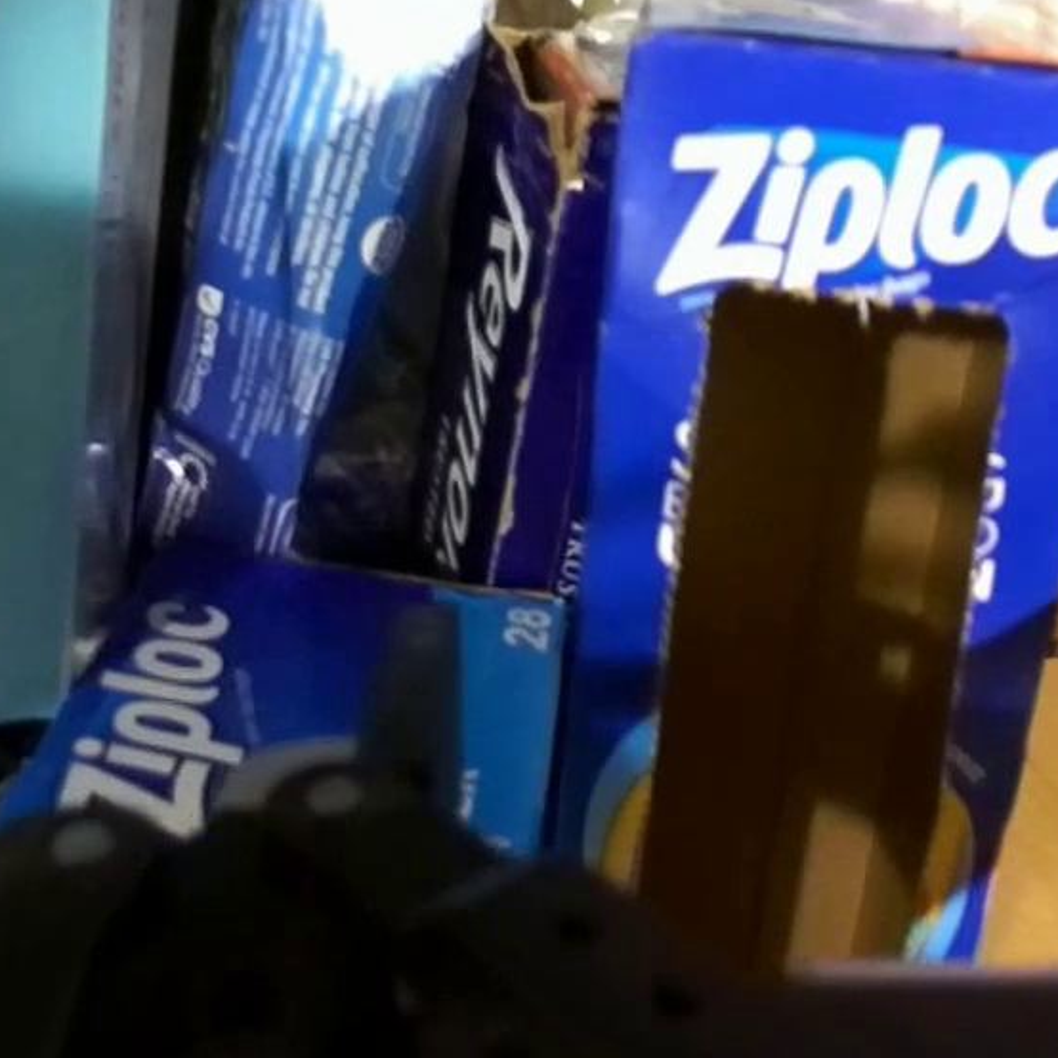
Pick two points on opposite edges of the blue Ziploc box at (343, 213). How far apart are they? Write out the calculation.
True size ≈ 4.9 cm
Endpoints: (198, 191), (442, 228)
Size in the image = √((442 − 198)² + (228 − 191)²) = 247 px
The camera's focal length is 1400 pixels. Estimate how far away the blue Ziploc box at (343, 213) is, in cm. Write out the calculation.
Depth = focal length × true size / size in the image = 1400 × 4.9 / 247 = 27.8 cm
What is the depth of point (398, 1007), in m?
0.10
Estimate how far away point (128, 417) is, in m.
0.28
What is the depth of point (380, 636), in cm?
27.7
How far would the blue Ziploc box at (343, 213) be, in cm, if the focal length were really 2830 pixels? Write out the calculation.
Depth = focal length × true size / size in the image = 2830 × 4.9 / 247 = 56.1 cm
